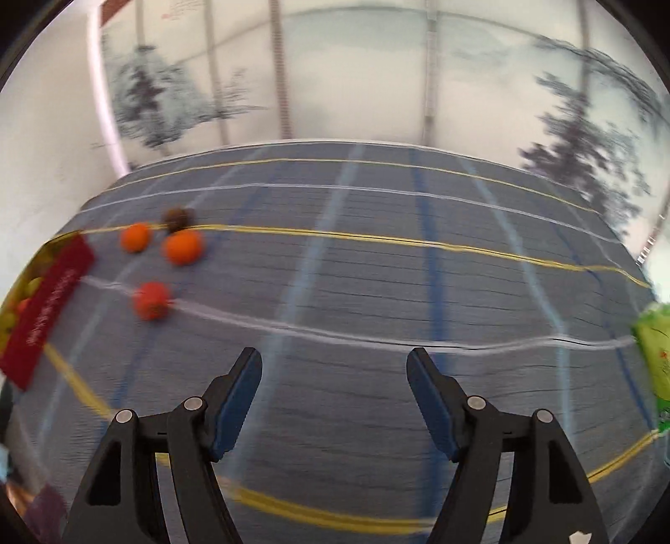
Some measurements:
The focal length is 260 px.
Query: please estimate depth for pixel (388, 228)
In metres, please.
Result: Depth: 0.246 metres.
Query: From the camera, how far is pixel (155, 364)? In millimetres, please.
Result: Somewhere near 147 millimetres.
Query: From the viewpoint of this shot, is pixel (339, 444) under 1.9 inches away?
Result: No.
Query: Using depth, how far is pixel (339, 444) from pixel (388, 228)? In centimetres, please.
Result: The distance is about 19.7 centimetres.
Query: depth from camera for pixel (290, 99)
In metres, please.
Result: I'd estimate 0.717 metres.
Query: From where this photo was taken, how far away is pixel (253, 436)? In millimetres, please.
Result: Maybe 118 millimetres.
